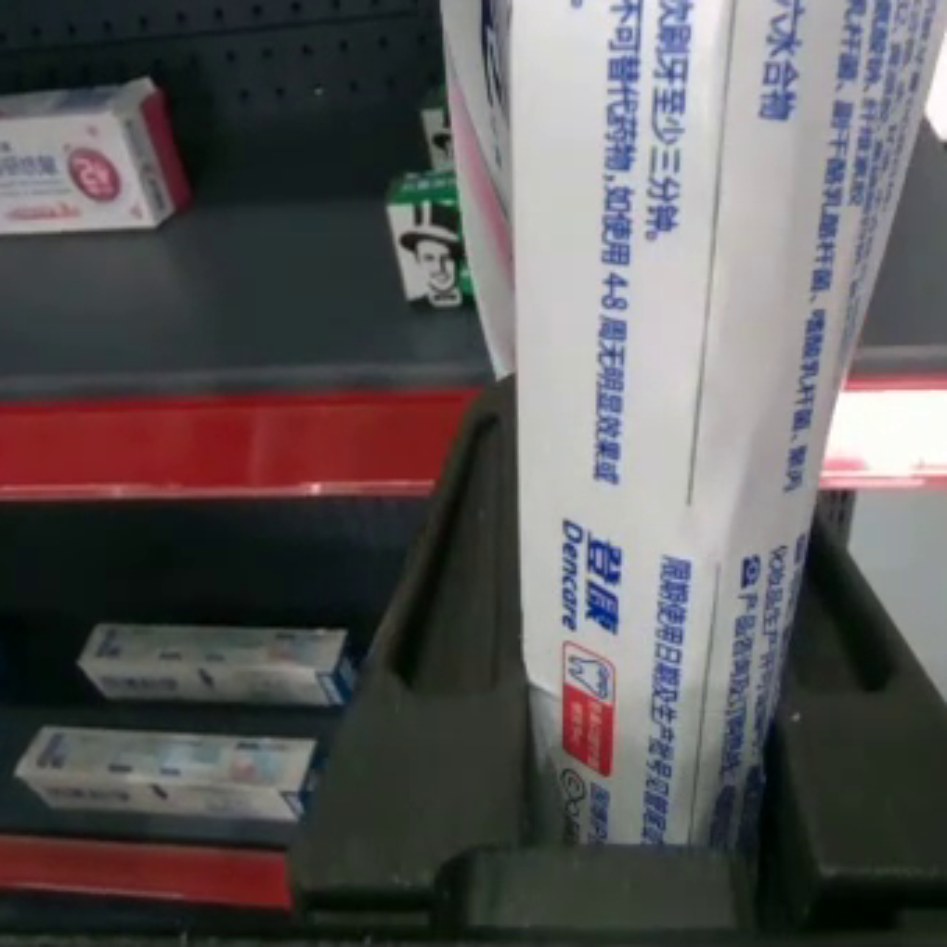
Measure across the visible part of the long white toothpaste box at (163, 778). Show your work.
Actual span ~ 5.7 cm
Edges: (162, 813), (166, 735)
Span in the image = sqrt((166 - 162)**2 + (813 - 735)**2) = 78 px
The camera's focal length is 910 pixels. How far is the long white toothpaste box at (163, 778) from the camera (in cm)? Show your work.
Depth = focal length * actual span / span in the image = 910 * 5.7 / 78 = 66.5 cm
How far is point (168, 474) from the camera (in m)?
0.378
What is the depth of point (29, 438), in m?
0.384
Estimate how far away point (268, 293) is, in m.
0.416
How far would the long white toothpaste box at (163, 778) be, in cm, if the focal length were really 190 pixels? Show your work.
Depth = focal length * actual span / span in the image = 190 * 5.7 / 78 = 13.9 cm
